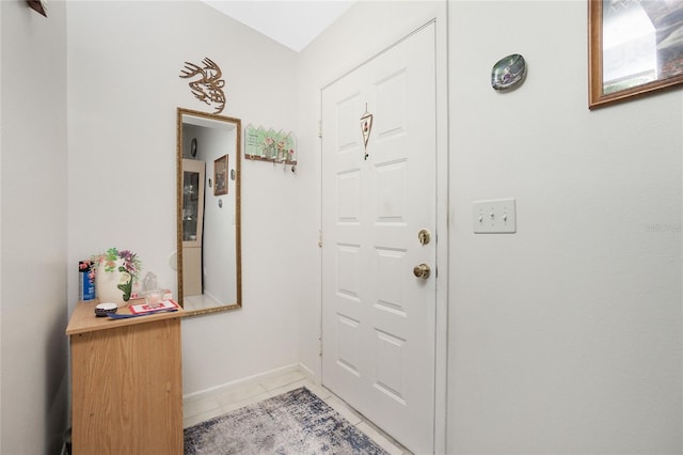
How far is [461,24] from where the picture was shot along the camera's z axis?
50.6 inches

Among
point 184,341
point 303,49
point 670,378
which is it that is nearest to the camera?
point 670,378

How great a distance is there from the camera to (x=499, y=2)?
3.82 feet

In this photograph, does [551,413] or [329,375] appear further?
[329,375]

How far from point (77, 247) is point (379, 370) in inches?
68.5

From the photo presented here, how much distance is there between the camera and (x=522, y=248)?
43.9 inches

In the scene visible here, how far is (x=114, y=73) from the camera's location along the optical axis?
1.66 metres

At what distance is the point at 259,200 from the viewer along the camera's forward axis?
219 cm

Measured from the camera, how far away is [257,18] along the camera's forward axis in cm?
203

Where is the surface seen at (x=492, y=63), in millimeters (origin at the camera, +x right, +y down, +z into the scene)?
(601, -652, 1194)

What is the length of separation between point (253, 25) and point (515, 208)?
208 centimetres

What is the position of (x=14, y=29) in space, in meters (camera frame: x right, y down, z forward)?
(-1.06, -0.64, 0.97)

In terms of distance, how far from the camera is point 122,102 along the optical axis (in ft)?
5.50

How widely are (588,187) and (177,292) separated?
6.84 ft

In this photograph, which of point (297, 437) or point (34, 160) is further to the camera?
point (297, 437)

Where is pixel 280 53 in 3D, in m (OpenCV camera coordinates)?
(-0.47, -1.31, 2.27)

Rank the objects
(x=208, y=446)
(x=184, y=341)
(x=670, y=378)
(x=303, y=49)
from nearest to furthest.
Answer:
1. (x=670, y=378)
2. (x=208, y=446)
3. (x=184, y=341)
4. (x=303, y=49)

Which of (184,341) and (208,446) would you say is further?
(184,341)

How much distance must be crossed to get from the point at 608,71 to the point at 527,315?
2.72 ft

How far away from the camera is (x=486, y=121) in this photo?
1.21 m

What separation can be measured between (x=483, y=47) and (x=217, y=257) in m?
1.88

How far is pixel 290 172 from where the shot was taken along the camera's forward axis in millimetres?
2324

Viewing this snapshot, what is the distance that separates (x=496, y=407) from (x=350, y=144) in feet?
4.89
